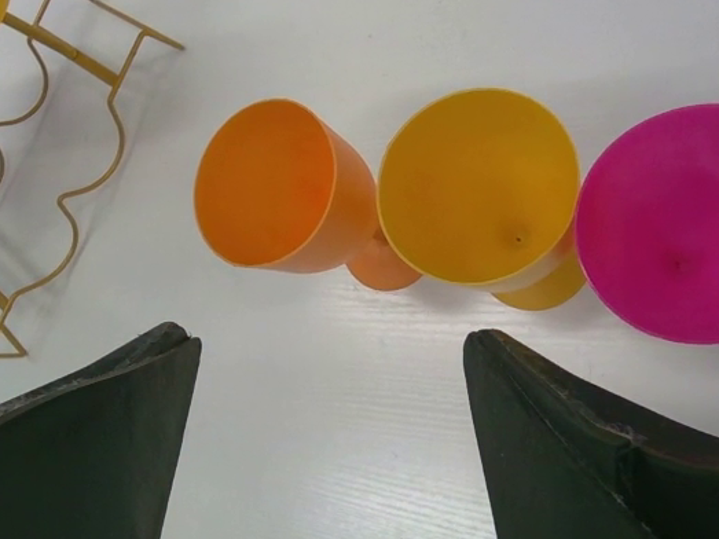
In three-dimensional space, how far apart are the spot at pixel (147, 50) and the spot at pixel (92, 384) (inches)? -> 21.4
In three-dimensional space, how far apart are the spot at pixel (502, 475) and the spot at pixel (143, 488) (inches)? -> 2.7
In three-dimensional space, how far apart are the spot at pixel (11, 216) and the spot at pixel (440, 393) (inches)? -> 19.5
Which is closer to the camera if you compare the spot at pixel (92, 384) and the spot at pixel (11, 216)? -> spot at pixel (92, 384)
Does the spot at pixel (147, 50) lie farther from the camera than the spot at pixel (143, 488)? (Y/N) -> Y
